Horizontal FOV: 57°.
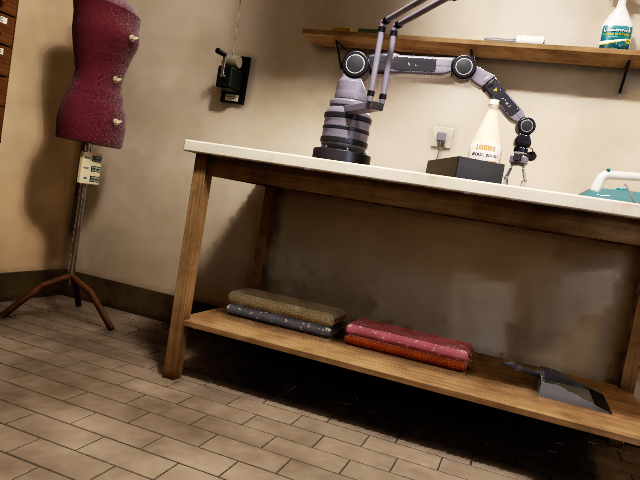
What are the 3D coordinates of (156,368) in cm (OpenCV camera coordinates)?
(-60.9, 47.9, 218.1)

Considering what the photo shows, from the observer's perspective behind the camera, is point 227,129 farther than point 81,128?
Yes

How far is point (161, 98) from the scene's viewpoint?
9.507ft

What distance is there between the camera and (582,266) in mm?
2267

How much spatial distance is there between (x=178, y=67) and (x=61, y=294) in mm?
1340

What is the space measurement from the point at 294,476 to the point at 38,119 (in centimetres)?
214.6

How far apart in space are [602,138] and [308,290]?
1.353 metres

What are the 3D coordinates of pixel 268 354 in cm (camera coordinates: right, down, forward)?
(-23.1, 51.3, 262.3)

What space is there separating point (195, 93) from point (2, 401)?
1676 millimetres

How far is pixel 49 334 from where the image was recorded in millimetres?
2377

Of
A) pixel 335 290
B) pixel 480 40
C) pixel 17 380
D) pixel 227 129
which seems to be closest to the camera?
pixel 17 380

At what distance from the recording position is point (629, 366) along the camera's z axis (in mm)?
2139

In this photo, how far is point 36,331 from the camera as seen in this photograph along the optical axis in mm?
2388

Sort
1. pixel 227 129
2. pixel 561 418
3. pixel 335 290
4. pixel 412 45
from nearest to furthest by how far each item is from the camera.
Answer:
pixel 561 418
pixel 412 45
pixel 335 290
pixel 227 129

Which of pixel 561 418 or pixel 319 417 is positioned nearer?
pixel 561 418

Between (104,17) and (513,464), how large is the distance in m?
2.288

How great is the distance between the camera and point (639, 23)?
219.6cm

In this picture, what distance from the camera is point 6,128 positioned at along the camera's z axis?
8.605 ft

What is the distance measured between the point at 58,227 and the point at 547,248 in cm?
235.8

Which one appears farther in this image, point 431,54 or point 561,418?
point 431,54

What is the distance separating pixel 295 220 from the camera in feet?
8.741

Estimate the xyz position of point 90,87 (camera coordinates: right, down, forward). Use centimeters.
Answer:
(-96.4, -64.1, 245.9)

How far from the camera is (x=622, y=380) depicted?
2.147 meters
